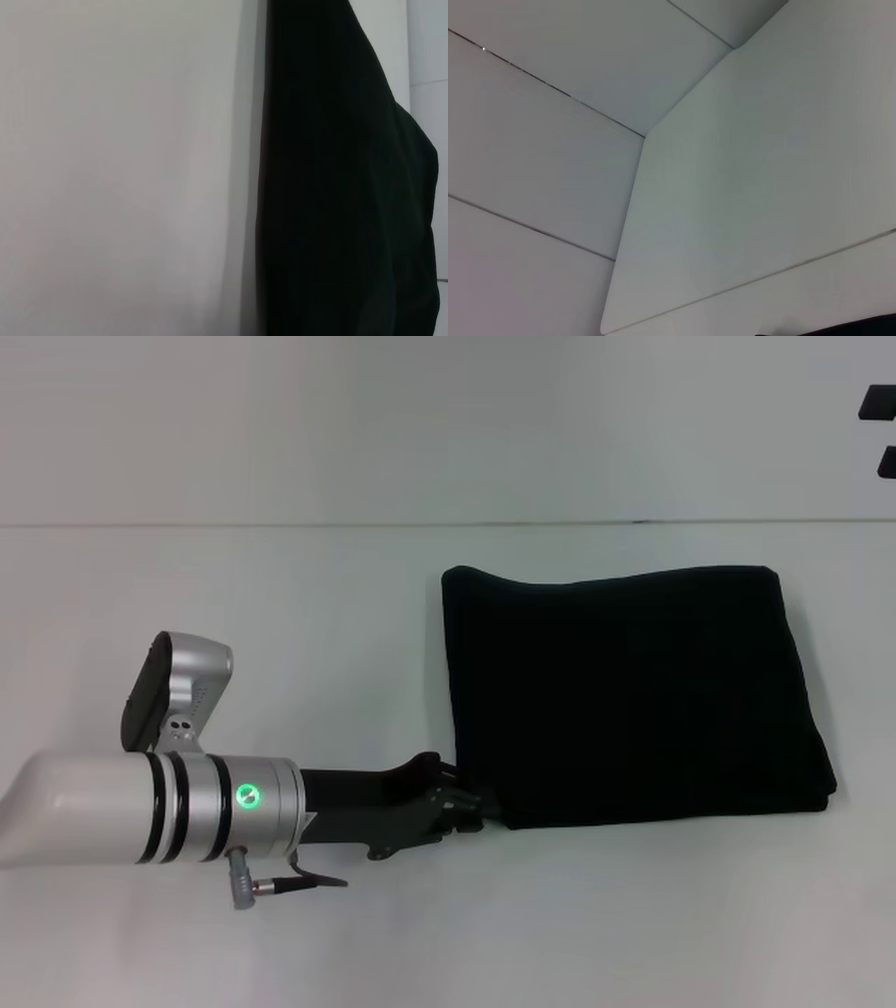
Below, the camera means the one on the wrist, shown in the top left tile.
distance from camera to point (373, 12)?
Its depth is about 0.536 meters.
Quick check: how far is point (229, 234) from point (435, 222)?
I get 0.681 meters.
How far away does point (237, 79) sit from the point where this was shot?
It's roughly 0.204 meters from the lens.
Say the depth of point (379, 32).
About 0.564 meters.
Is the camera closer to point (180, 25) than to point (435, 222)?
yes
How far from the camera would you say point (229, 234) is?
Estimated at 0.187 meters.
